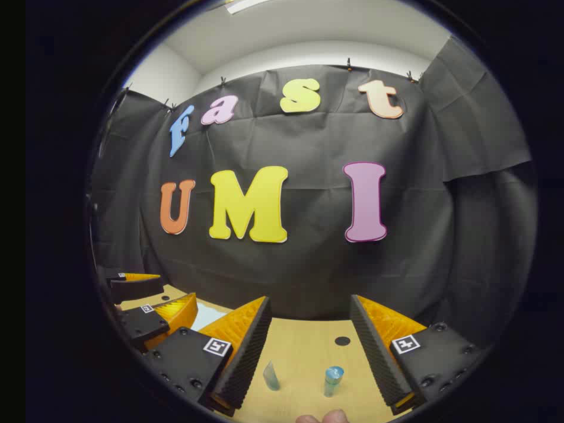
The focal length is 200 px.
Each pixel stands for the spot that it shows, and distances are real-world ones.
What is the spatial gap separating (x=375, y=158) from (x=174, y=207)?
104.7 centimetres

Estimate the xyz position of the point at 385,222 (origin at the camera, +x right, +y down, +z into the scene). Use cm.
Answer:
(35.3, 4.4, 57.5)

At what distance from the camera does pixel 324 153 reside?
26.75 inches

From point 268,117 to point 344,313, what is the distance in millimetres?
1029

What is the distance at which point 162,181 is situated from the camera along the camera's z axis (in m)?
1.04

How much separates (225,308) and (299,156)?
829mm

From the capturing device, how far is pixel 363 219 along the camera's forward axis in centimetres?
58.0

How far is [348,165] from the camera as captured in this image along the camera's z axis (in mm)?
616

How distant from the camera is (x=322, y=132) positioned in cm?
70.7

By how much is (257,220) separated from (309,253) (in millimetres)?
240

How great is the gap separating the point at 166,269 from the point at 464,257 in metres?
1.55

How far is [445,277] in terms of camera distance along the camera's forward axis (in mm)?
501

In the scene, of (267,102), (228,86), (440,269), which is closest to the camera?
(440,269)

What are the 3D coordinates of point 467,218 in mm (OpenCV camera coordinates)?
(740, 29, 476)

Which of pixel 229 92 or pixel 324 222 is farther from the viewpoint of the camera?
pixel 229 92

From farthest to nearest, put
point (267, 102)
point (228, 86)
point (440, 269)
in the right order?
point (228, 86) > point (267, 102) > point (440, 269)

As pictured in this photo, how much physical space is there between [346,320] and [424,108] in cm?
120.4

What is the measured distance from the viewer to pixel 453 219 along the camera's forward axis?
532 millimetres

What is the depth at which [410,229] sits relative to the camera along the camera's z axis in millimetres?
561

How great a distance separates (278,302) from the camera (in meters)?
0.67

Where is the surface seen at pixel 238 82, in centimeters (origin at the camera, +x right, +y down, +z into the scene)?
(-32.8, -94.0, 91.0)

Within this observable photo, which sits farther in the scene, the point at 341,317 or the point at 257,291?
the point at 257,291

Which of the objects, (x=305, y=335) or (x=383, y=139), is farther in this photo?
(x=383, y=139)
